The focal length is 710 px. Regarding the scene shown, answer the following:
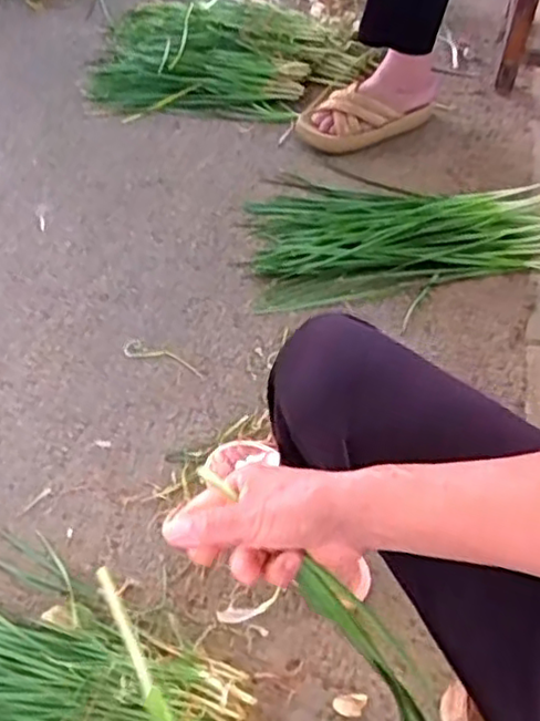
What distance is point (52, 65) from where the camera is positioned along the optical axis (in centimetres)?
141.1

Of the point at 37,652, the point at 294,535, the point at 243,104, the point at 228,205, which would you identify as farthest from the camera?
the point at 243,104

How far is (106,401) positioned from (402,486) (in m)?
0.63

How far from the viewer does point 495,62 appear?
1.39 meters

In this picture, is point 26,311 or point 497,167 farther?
point 497,167

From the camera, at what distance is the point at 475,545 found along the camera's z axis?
0.42 meters

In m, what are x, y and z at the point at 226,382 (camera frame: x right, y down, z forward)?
(-0.061, 0.030, 0.987)

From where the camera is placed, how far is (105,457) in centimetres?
92.5

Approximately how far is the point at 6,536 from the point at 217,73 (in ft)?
3.03

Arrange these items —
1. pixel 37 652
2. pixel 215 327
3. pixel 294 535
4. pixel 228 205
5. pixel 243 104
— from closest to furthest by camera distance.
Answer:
pixel 294 535 < pixel 37 652 < pixel 215 327 < pixel 228 205 < pixel 243 104

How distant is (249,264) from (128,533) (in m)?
0.45

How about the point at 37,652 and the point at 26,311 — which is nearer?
the point at 37,652

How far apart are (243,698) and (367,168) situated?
830 millimetres

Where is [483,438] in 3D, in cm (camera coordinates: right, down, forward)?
(14.0, 5.0, 48.5)

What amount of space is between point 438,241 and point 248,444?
449 mm

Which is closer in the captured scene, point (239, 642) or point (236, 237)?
point (239, 642)

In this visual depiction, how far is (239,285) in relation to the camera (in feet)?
3.54

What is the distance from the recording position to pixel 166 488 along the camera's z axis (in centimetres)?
89.9

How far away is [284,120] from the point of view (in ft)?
4.26

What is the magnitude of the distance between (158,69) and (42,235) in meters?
0.46

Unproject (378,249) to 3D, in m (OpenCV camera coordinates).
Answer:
(0.165, -0.169, 1.089)

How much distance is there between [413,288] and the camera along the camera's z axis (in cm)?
108.6

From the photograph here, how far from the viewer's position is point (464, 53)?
1421 millimetres
